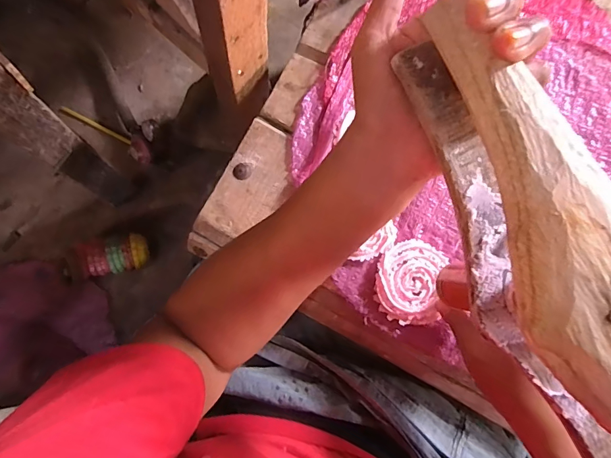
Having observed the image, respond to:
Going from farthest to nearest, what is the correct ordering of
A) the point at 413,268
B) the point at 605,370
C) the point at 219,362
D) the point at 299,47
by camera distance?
the point at 299,47
the point at 413,268
the point at 219,362
the point at 605,370

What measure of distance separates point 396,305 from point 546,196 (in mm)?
236

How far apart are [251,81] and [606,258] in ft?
1.248

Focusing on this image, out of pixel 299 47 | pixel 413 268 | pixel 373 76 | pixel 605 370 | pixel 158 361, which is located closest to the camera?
pixel 605 370

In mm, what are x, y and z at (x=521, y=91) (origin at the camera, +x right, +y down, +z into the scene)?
(87, -56, 173)

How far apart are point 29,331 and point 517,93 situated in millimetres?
751

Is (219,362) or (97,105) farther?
(97,105)

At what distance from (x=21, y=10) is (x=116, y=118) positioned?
0.310 meters

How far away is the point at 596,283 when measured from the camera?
0.166m

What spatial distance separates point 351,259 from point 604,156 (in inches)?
11.35

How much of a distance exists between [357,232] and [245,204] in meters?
0.164

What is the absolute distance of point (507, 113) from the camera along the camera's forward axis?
0.566 ft

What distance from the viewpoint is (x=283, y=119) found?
0.428 meters

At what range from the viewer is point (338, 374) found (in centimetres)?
42.2

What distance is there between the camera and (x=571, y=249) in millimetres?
167

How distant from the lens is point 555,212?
0.168 metres

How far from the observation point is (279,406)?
0.400 meters

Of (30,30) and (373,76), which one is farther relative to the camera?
(30,30)

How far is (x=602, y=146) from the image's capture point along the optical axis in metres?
0.446

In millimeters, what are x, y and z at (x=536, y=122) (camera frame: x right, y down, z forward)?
(93, -43, 171)

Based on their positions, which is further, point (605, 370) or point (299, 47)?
point (299, 47)

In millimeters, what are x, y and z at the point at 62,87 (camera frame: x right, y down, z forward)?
(-475, -277, 746)

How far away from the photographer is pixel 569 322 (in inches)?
6.56
